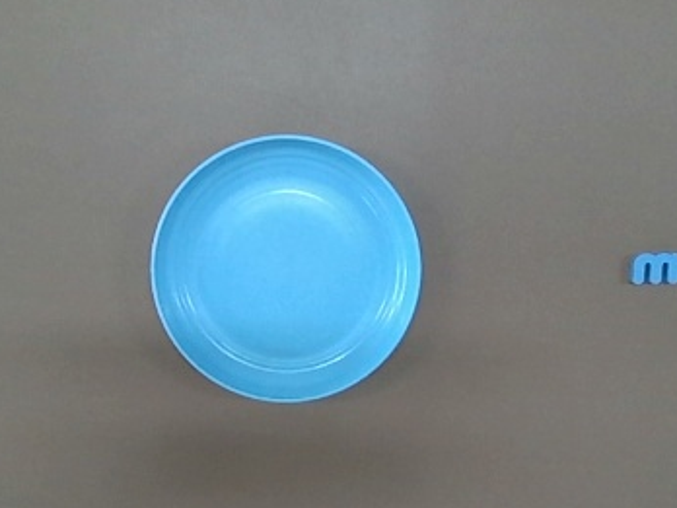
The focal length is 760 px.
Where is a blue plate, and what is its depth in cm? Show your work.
Position in the image: (285, 269)
Opposite edges: (150, 268), (421, 268)
Size in the image = 421 - 150 = 271 px
True size: about 19.6 cm
Distance from the camera = focal length * true size / size in the image = 760 * 19.6 / 271 = 55.0 cm
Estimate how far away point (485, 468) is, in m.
0.61
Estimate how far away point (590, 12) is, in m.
0.54
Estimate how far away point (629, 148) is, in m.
0.56
